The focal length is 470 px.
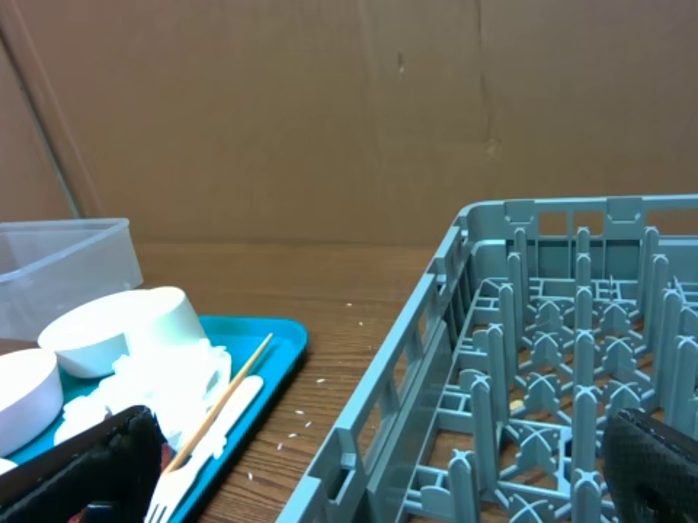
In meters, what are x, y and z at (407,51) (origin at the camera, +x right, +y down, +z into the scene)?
(0.072, -0.255, 0.566)

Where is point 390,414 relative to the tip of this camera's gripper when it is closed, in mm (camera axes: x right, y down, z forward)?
(18, 56, 182)

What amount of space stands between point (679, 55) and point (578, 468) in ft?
1.42

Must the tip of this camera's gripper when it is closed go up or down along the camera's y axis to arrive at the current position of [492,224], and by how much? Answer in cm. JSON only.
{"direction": "up", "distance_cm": 7.2}

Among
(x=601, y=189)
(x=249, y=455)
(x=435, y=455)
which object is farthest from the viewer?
(x=601, y=189)

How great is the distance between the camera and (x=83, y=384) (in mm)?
482

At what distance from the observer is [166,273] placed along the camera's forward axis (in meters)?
0.75

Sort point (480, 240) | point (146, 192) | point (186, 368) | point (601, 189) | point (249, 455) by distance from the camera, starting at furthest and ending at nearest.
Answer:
1. point (146, 192)
2. point (601, 189)
3. point (480, 240)
4. point (186, 368)
5. point (249, 455)

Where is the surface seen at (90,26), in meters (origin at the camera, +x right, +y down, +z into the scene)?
(-0.407, -0.372, 0.769)

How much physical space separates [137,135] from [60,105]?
17.8 centimetres

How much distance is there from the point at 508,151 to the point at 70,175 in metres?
0.83

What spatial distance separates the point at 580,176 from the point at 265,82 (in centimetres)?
44.0

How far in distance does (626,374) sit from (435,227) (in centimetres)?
34.8

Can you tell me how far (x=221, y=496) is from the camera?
12.87 inches

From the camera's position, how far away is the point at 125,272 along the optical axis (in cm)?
68.2

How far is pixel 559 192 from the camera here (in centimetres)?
55.6

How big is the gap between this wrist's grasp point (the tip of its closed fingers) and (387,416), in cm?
19.2

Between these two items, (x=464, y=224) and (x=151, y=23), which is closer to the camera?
(x=464, y=224)

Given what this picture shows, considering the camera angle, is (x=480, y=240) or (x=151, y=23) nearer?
(x=480, y=240)

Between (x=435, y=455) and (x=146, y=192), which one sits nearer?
(x=435, y=455)

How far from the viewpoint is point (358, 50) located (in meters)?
0.59

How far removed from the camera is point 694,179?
19.12 inches

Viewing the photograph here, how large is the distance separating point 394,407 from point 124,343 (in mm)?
313

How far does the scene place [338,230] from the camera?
0.72 metres

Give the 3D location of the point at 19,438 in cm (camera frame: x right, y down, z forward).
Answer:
(-26.2, 14.1, 39.3)

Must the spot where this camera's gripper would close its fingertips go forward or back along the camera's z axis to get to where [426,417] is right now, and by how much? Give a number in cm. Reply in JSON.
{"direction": "forward", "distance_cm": 22.0}

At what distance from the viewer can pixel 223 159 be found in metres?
0.77
